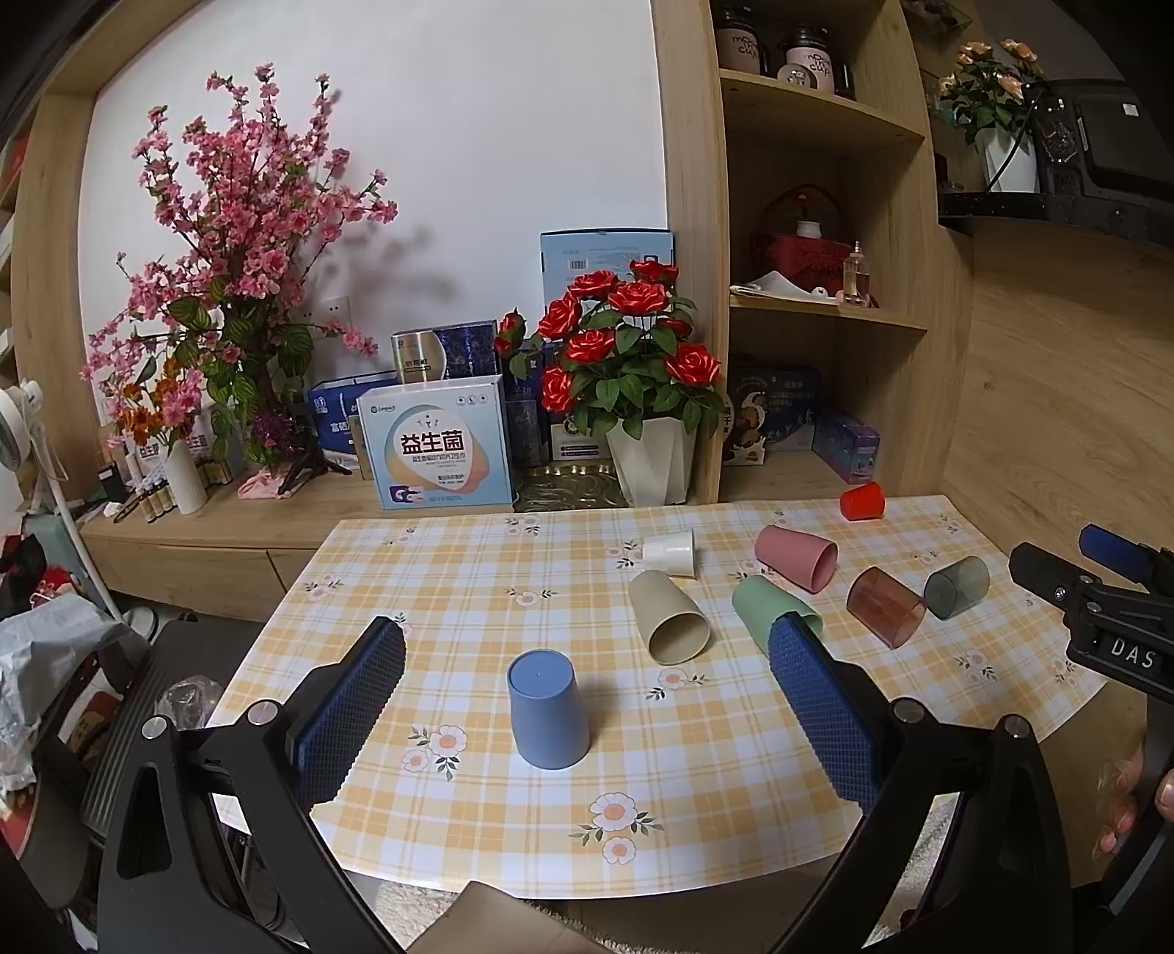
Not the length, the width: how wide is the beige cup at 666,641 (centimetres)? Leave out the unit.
6.3

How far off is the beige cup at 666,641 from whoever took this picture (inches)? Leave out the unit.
19.1

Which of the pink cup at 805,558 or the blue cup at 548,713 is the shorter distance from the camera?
blue cup

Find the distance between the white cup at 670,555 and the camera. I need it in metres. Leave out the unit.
0.569

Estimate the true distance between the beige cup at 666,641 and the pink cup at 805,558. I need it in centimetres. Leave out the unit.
21.0

